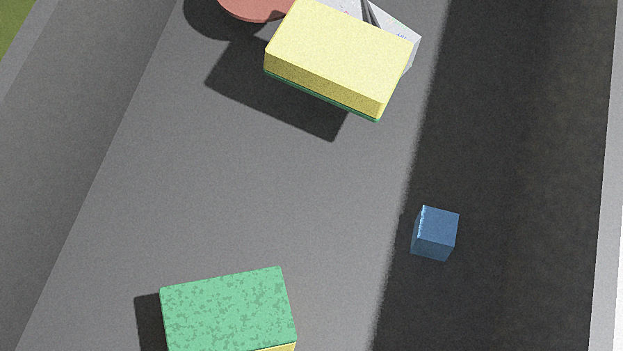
Can you tell if the sponge located at <337, 58> is more than 90 cm away from the camera?
(A) Yes
(B) No

(B)

For the log: distance between the sponge located at <337, 58> and the spot at <279, 230>?
(A) 34.8 cm
(B) 15.9 cm
(C) 23.5 cm

(B)

Looking at this photo, what's the depth of the spot at <279, 230>?
(A) 7.8 cm
(B) 16.2 cm
(C) 33.6 cm
(D) 69.7 cm

(D)

Can you tell how far the spot at <30, 343> is from the camera?
(A) 128.1 cm
(B) 89.6 cm
(C) 183.0 cm
(D) 62.7 cm

(D)

